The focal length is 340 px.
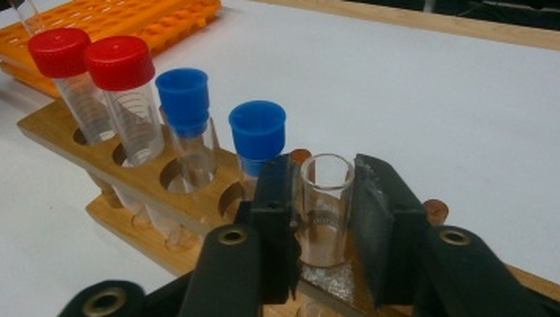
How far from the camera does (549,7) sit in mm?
1685

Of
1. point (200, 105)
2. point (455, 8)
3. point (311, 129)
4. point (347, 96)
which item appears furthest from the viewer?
point (455, 8)

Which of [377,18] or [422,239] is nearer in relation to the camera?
[422,239]

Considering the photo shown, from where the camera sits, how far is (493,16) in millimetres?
1719

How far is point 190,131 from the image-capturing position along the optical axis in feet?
0.381

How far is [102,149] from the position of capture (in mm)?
151

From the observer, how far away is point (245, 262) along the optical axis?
0.062m

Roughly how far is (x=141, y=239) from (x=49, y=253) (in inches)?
2.76

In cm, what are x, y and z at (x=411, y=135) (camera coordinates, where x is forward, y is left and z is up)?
(26.6, -10.4, 1.8)

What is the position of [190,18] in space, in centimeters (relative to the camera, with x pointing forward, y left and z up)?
(41.9, 10.8, 17.0)

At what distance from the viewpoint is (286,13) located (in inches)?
17.94

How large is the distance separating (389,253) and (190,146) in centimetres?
7.5

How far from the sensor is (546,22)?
162.4 cm

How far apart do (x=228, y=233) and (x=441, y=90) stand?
0.955 ft

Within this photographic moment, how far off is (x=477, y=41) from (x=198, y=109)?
360 mm

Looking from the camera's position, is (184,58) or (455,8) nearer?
(184,58)

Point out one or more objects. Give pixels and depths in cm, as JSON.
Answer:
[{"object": "wooden tube stand", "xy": [137, 187], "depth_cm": 13.3}, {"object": "rack", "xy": [116, 16], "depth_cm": 37.0}]

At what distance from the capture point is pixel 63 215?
24.0cm
